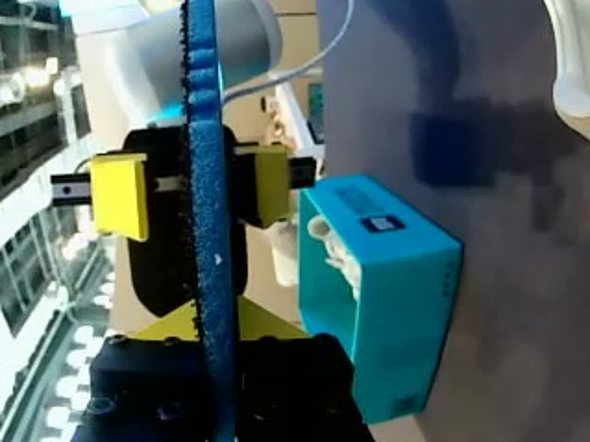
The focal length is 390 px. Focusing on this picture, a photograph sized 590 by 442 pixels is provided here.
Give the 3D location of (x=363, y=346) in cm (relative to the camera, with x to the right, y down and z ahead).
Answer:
(9.0, 16.0, 47.5)

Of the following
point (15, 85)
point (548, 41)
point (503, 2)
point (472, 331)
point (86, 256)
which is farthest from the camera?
point (86, 256)

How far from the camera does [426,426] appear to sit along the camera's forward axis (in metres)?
0.55

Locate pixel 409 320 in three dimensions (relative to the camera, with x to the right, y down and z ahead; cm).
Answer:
(14.9, 13.1, 47.9)

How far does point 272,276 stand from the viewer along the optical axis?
2.71 metres

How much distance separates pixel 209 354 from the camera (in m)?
0.08

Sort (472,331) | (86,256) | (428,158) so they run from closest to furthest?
(472,331) → (428,158) → (86,256)

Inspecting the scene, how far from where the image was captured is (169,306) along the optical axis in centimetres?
21.2

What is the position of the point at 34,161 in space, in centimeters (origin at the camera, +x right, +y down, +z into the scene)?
(-476.7, -93.7, 599.4)

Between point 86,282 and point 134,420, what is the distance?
8.55m

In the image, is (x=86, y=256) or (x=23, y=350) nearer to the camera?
(x=23, y=350)

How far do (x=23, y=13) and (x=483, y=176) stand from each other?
8.07 metres

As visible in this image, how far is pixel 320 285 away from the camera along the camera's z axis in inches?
33.20

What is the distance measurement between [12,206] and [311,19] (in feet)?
18.40

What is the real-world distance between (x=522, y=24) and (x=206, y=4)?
341mm

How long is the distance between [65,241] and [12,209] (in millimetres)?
1894

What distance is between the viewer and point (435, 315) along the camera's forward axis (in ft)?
1.60

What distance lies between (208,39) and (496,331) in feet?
1.45

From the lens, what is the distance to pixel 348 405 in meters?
0.08

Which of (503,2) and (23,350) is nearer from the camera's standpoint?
(503,2)

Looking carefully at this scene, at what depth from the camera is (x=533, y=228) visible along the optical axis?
33.1cm

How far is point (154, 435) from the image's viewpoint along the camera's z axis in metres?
0.07

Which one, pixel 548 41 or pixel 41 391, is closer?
pixel 548 41
